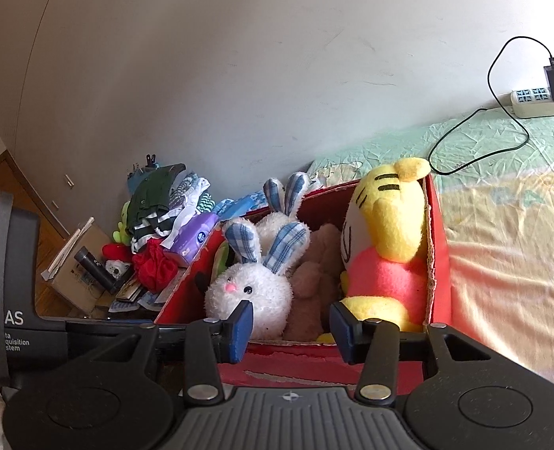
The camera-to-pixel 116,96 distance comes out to 89.6cm.
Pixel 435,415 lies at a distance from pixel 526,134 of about 57.8cm.
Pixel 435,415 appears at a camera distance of 4.4cm.
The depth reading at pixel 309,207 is 34.3cm.
